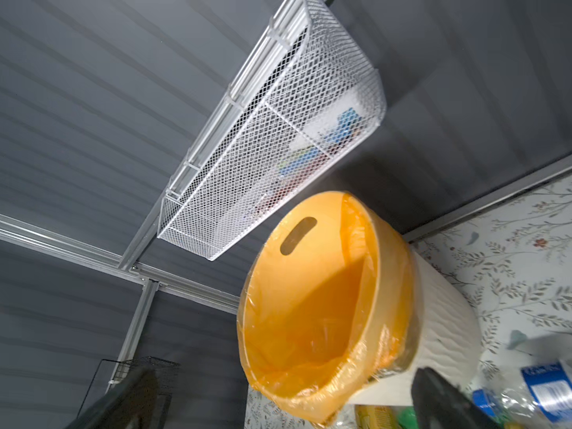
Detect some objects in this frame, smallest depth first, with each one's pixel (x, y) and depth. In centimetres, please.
- white wire basket: [307, 95], 25.0 cm
- orange plastic bag: [325, 310], 49.7 cm

